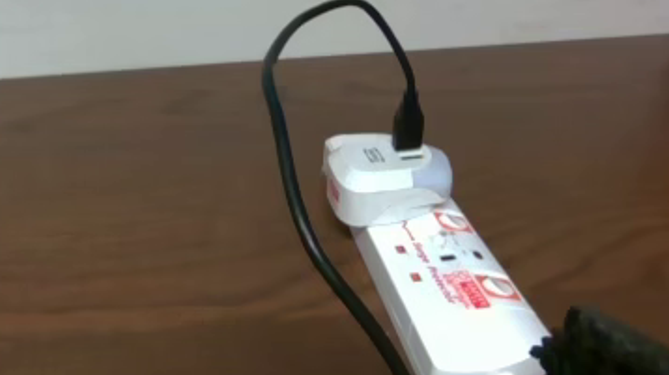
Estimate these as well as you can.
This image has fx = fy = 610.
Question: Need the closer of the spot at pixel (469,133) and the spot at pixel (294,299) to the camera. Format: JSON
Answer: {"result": "spot at pixel (294,299)"}

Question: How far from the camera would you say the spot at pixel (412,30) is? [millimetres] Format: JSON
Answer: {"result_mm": 647}

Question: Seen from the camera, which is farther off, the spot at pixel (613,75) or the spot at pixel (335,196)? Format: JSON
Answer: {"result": "spot at pixel (613,75)"}

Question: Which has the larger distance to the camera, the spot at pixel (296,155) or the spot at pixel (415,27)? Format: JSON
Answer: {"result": "spot at pixel (415,27)"}

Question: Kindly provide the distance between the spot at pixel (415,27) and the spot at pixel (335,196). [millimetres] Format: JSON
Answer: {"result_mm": 341}

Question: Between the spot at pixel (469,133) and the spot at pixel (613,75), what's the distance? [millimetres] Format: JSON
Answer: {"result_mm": 202}

